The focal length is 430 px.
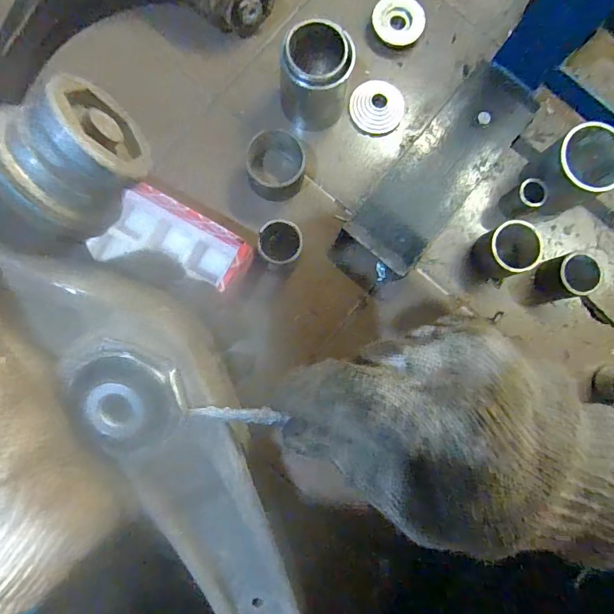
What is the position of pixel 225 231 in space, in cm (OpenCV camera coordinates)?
(-9.4, -8.7, 49.3)

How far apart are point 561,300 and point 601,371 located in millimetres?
113

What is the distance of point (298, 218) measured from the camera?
584 millimetres

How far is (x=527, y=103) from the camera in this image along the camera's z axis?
1.921 feet

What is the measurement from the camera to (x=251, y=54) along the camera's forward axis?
0.616m

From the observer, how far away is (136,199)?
52.7 cm

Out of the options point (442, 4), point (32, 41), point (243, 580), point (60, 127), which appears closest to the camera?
point (60, 127)

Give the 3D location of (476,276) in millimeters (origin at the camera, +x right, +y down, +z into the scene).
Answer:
(242, -44, 616)

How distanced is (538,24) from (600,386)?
48.3 centimetres

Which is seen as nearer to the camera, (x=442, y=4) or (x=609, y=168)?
(x=609, y=168)

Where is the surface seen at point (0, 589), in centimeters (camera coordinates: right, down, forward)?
(-10.8, 9.9, 15.1)

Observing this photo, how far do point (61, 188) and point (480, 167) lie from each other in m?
0.559

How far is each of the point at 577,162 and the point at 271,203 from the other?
0.422 meters

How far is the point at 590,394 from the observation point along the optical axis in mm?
620

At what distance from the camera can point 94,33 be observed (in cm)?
57.8

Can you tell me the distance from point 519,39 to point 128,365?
0.631 m

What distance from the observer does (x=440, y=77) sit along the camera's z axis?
25.14 inches

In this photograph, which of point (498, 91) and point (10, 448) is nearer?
point (10, 448)

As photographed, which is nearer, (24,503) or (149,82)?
(24,503)

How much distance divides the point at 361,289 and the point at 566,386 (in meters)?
0.439

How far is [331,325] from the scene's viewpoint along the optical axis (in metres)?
0.578

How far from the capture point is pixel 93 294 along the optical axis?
16.0 centimetres

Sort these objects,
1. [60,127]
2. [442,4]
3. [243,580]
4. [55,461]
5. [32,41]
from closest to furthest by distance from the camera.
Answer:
[60,127]
[55,461]
[243,580]
[32,41]
[442,4]
